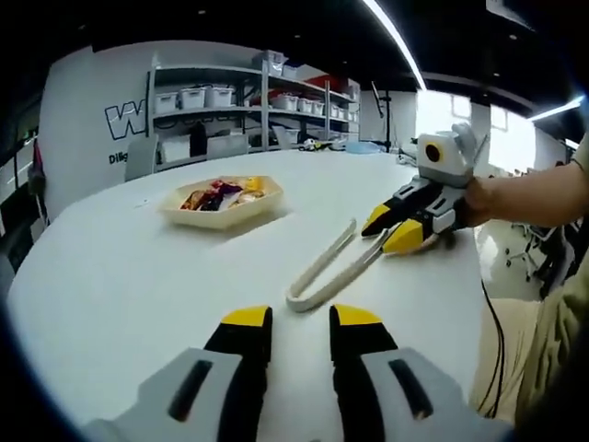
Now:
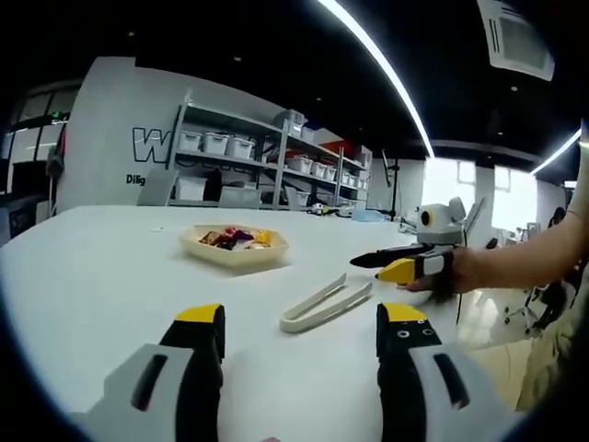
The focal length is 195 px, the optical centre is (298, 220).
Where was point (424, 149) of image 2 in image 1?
[415, 81]
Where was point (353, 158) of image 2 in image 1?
[341, 92]
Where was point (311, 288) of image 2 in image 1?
[317, 241]
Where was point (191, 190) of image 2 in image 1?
[177, 149]
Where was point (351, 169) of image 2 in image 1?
[339, 102]
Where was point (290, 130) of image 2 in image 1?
[270, 70]
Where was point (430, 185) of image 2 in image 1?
[423, 116]
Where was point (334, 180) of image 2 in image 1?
[323, 115]
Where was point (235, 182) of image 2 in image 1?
[220, 132]
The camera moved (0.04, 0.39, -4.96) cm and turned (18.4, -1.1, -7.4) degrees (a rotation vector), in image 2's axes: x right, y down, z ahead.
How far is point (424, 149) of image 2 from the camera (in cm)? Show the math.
In image 1: (415, 81)
Lens distortion: too large to triangulate
Depth by eye: about 432.9 cm
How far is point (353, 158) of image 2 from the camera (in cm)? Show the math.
In image 1: (341, 92)
Lens distortion: too large to triangulate
Depth by eye: about 458.7 cm
